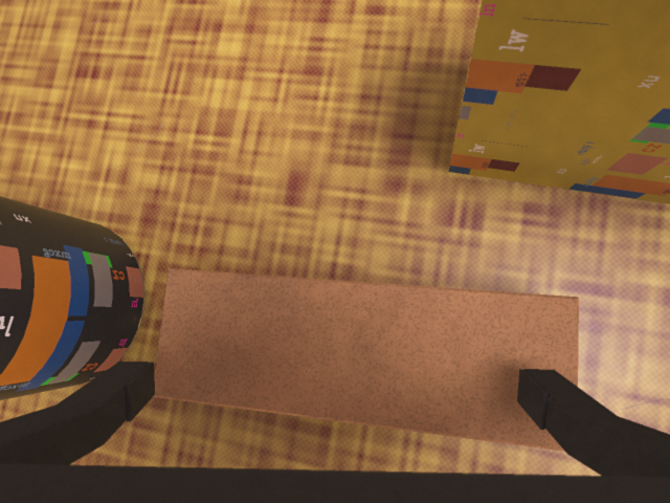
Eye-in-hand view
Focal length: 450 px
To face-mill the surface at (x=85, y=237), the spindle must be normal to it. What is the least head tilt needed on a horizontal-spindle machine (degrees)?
0
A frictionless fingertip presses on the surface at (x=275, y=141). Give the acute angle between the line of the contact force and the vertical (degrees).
0
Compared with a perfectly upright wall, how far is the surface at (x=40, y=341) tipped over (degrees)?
0
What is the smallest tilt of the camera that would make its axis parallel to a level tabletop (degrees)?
77
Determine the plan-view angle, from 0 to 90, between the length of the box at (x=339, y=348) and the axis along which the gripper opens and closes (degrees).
4
